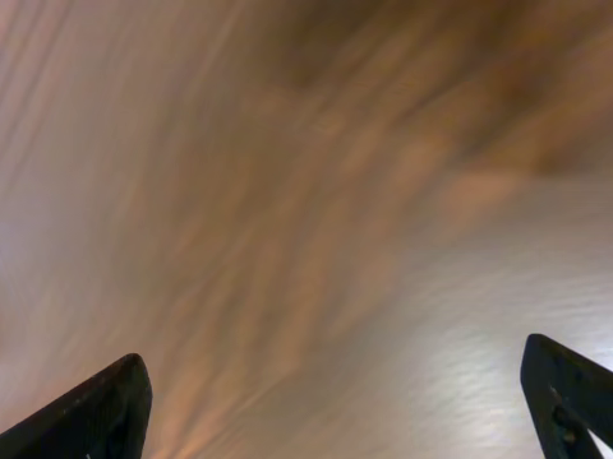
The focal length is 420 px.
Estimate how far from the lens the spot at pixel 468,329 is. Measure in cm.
15.0 centimetres.
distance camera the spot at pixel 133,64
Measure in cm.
18.9 centimetres.
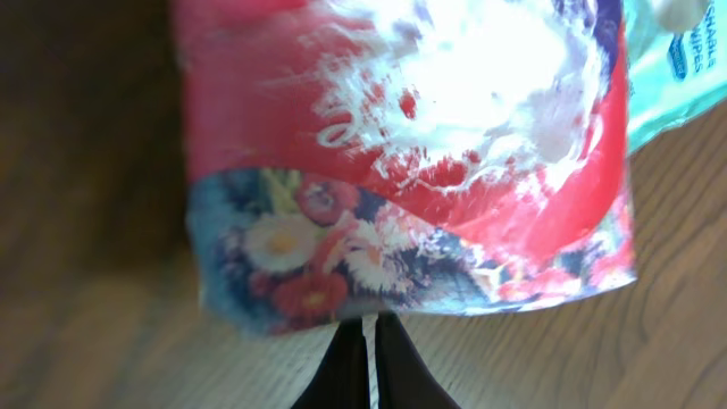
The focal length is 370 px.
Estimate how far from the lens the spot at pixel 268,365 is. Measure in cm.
13.7 centimetres.
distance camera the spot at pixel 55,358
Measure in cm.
11.7 centimetres.
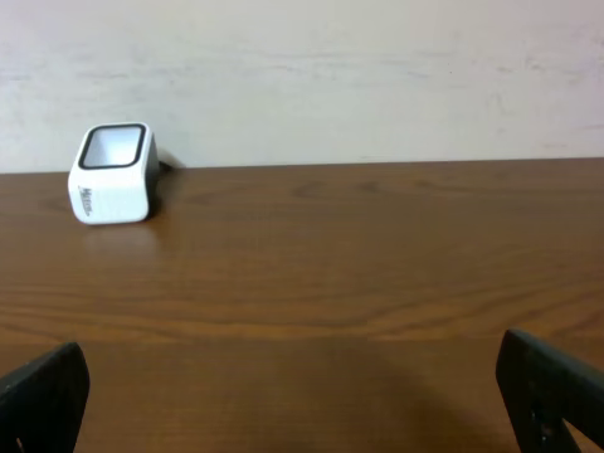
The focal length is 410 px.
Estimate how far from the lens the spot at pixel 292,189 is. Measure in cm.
54.4 centimetres.
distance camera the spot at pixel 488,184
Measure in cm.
54.9 centimetres.
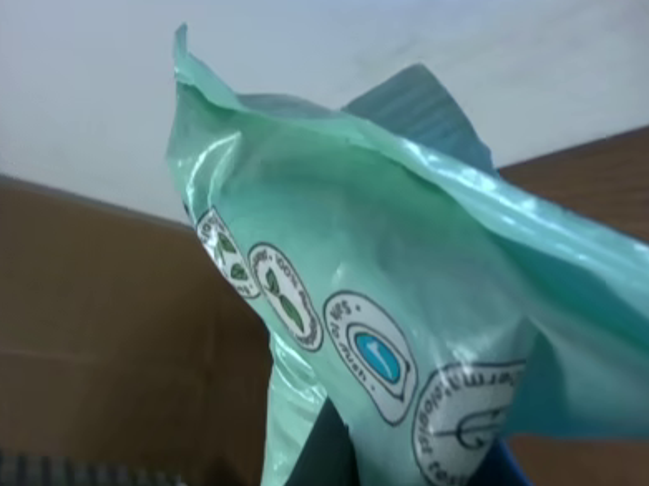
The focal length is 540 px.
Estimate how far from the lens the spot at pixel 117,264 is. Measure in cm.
83.2 centimetres.
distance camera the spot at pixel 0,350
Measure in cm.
76.6 centimetres.
